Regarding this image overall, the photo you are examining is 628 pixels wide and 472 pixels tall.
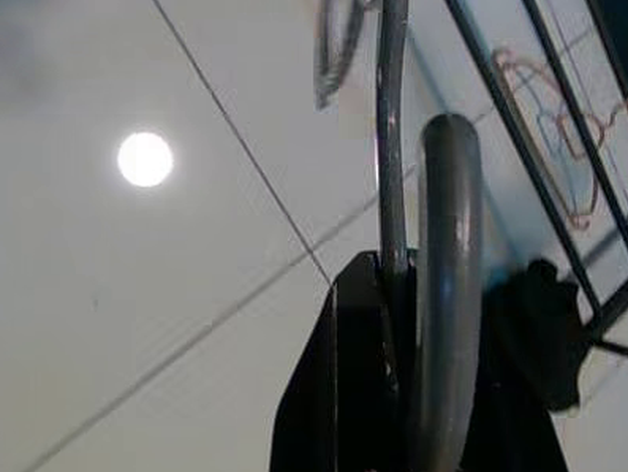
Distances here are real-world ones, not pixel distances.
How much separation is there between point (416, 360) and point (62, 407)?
766mm

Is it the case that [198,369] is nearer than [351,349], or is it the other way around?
[351,349]

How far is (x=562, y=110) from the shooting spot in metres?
0.99

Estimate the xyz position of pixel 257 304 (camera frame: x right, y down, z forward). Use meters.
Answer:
(-0.072, 0.087, 0.836)

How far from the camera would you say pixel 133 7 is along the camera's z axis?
72.3 centimetres

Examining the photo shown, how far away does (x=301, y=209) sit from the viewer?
841 millimetres

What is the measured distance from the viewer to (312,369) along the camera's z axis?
0.08 meters

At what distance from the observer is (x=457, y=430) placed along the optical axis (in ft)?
0.22

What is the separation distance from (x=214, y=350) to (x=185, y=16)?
1.341 feet

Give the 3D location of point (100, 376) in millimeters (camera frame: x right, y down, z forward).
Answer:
(-245, 160, 764)

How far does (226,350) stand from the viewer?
2.714ft

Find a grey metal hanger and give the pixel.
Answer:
(426, 284)

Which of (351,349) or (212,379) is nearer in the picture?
(351,349)

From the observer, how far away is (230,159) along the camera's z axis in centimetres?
79.5

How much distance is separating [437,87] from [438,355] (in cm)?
87.0

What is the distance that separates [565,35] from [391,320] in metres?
1.02

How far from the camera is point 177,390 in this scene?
0.81m

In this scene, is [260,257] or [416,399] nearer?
[416,399]
